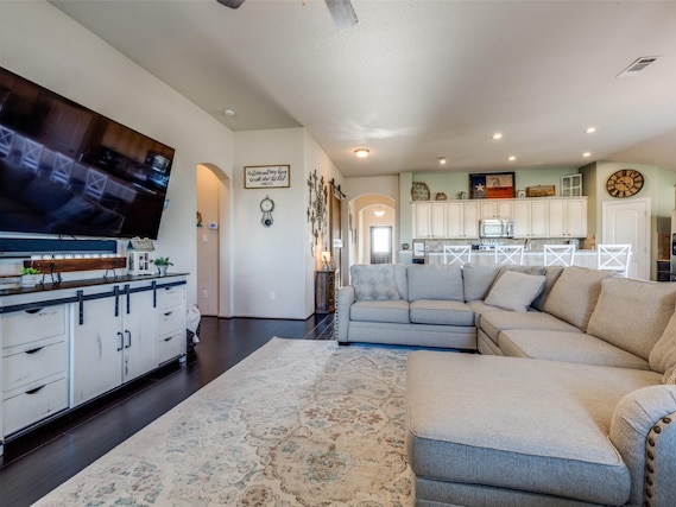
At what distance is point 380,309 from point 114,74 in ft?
11.0

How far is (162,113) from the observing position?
11.3 feet

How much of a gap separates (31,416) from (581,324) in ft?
11.8

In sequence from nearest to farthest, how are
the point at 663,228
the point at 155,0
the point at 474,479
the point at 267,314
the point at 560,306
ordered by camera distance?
the point at 474,479
the point at 155,0
the point at 560,306
the point at 267,314
the point at 663,228

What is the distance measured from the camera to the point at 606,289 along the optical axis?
87.0 inches

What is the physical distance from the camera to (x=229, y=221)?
4837mm

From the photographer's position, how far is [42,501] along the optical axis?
1.33m

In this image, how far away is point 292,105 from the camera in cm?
390

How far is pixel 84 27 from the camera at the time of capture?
2.58 metres

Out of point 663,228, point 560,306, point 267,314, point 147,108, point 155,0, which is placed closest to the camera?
point 155,0

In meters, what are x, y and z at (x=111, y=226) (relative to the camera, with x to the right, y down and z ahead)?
(-1.91, -0.23, 2.68)

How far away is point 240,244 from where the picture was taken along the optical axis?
4.90m

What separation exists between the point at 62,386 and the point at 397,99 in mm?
3974

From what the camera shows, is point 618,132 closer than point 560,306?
No

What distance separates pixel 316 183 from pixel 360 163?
1.76 meters

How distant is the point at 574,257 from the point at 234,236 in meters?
5.50

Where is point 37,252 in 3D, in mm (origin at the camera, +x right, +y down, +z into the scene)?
(-2051, -8, 2185)

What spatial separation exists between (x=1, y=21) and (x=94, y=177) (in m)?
1.02

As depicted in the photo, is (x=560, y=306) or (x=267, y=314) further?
(x=267, y=314)

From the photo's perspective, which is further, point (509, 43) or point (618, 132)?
point (618, 132)

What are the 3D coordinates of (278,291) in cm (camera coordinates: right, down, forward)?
(-90, 58, 481)

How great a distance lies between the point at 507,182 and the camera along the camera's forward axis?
7484mm

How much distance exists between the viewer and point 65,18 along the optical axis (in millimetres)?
2449
